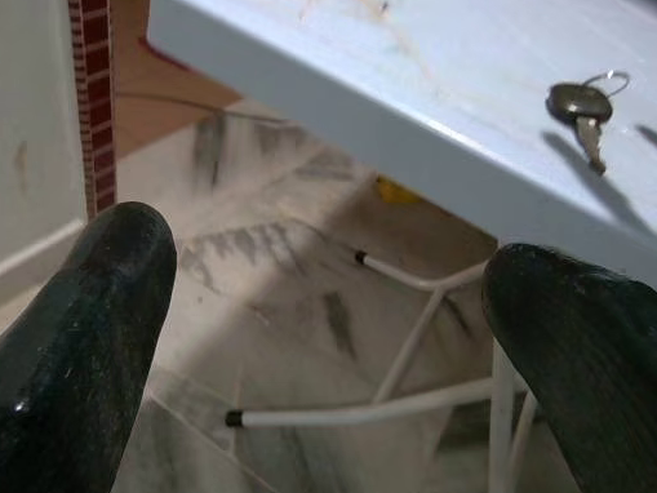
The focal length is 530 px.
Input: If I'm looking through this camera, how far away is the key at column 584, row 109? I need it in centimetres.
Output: 30.1 cm
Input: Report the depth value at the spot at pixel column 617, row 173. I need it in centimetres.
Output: 27.7 cm
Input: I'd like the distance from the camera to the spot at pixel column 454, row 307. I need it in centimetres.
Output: 111.3 cm
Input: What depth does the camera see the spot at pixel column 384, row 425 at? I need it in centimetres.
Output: 91.9 cm
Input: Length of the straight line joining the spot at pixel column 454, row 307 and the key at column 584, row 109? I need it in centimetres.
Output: 84.5 cm
